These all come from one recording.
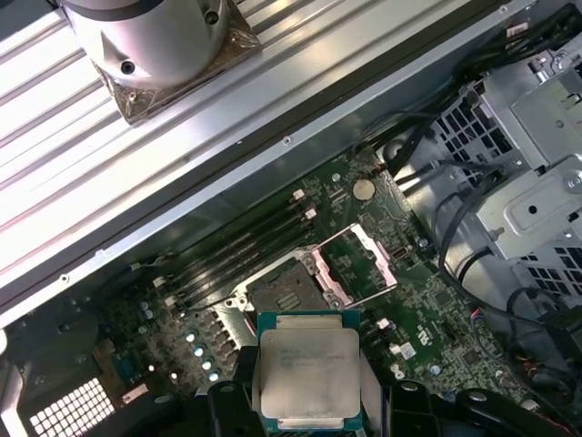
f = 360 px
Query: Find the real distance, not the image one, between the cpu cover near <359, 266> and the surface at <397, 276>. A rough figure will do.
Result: roughly 36 millimeters
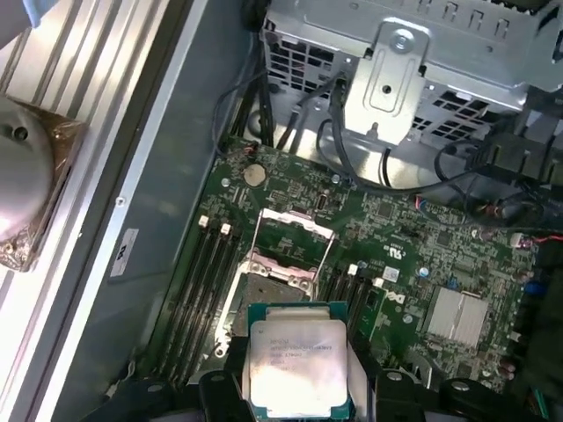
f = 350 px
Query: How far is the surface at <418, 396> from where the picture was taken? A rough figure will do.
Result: Somewhere near 105 millimeters.
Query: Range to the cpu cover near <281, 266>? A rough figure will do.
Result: About 306 millimeters from the camera.
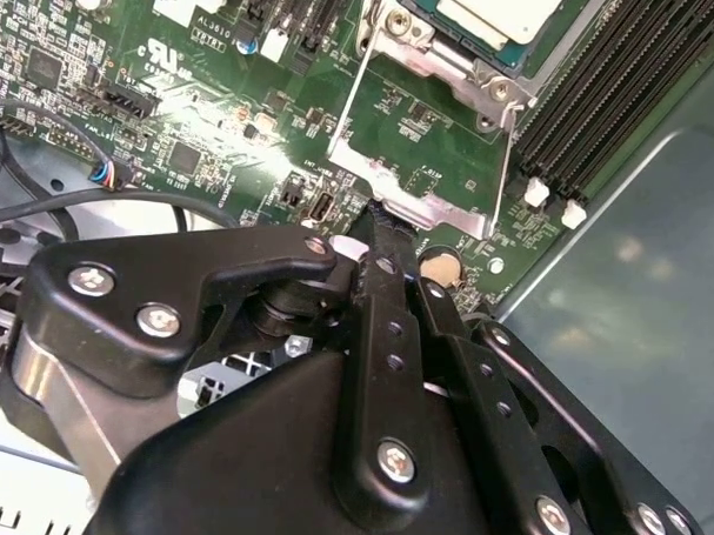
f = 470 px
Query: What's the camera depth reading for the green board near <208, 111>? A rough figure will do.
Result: I'd estimate 181 millimeters.
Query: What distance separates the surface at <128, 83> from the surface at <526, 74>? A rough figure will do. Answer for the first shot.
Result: Straight line: 345 millimeters.
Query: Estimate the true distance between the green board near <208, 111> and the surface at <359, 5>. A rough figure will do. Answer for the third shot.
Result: About 69 millimeters apart.
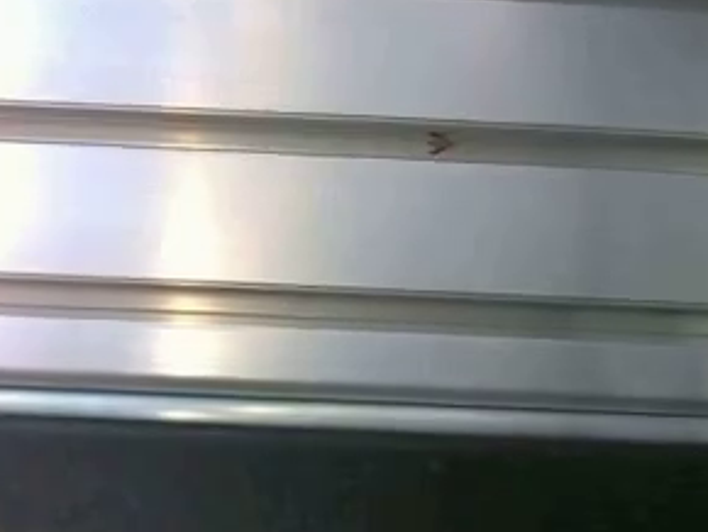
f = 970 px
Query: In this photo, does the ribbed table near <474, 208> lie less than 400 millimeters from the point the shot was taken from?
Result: yes
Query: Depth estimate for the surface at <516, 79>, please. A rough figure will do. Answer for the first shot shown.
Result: The surface at <516, 79> sits about 260 millimeters away.
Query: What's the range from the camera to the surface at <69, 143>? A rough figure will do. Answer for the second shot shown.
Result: Close to 340 millimeters.
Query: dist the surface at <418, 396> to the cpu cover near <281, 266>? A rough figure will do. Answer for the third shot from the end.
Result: I get 205 millimeters.
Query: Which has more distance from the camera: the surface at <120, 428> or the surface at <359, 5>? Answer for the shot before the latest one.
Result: The surface at <359, 5> is further.
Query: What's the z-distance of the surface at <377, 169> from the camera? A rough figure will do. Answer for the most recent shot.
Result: I'd estimate 227 millimeters.
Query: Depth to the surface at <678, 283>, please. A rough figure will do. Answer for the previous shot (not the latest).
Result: It's about 211 millimeters away.
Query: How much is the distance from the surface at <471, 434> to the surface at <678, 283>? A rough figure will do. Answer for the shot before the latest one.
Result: Looks like 182 millimeters.
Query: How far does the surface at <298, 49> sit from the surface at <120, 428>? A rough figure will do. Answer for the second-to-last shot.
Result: My estimate is 138 millimeters.
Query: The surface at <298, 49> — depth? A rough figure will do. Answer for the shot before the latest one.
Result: It's roughly 160 millimeters from the lens.
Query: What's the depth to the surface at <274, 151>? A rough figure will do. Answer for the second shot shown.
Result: Approximately 323 millimeters.
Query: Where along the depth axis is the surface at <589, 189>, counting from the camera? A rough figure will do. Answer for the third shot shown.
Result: It's 204 millimeters away.
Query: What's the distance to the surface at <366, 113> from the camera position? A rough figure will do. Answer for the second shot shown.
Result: The surface at <366, 113> sits about 241 millimeters away.
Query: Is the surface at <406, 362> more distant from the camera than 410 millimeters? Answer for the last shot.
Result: no
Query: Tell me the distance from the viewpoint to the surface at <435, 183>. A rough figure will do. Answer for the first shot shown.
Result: About 351 millimeters.
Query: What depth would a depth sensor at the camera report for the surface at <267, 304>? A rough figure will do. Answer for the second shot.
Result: That's 159 millimeters.
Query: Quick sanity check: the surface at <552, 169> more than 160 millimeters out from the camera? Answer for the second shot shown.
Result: yes
